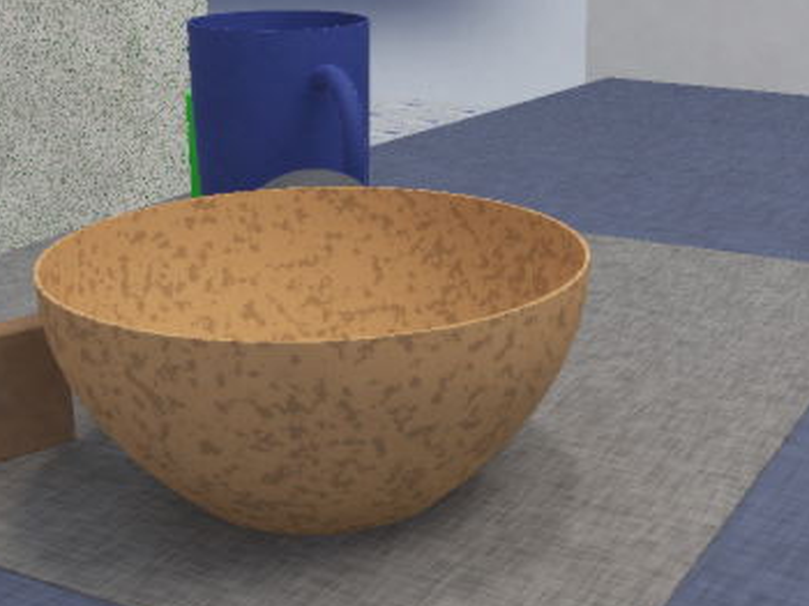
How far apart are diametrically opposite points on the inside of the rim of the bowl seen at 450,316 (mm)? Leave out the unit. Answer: 159
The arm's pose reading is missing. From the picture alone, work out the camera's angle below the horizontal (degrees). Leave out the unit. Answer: 18
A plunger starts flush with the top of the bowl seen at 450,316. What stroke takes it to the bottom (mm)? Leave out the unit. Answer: 68
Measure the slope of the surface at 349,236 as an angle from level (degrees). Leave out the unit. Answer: 77
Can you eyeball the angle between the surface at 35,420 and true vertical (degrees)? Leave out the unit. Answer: 0
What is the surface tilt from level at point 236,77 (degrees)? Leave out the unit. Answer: 89
